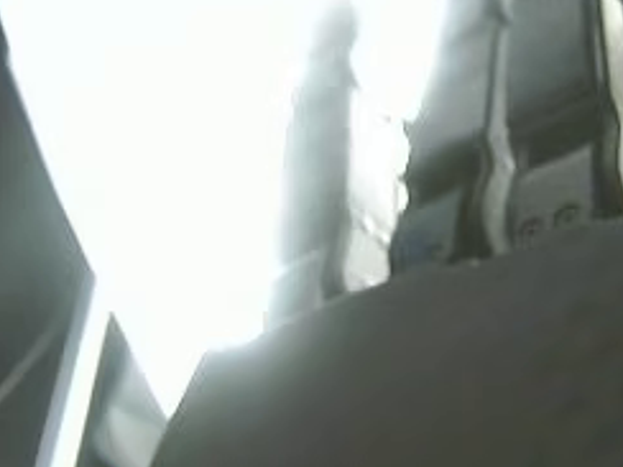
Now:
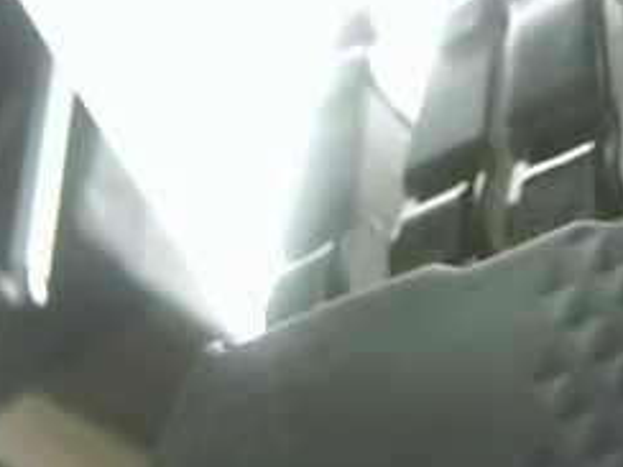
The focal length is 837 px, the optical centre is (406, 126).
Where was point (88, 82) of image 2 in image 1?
[125, 305]
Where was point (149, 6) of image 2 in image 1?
[196, 241]
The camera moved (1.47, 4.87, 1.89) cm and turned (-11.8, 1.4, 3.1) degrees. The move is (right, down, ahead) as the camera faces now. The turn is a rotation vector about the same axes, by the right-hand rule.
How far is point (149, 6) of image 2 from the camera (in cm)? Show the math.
Same point in image 1: (196, 241)
Lens distortion: small
Without the rotation = (196, 241) rotated by (11.8, -1.4, -3.1) degrees = (178, 80)
Disparity in y = 80 - 6 = 74 px
Pixels from centre = 80 - 126 = -46 px
Depth = (focal length · move down - pixels from centre · move ahead) / disparity = (837 · 4.87 - (-46) · 1.89) / 74 = (4076.19 - (-86.94)) / 74 = 4163.13 / 74 = 56.3 cm
